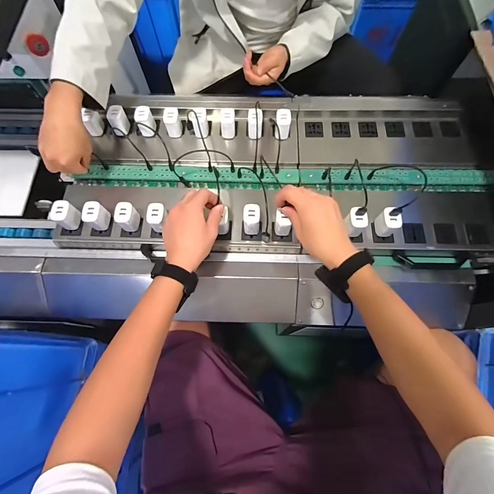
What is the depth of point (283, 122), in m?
0.601
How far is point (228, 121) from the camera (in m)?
0.611
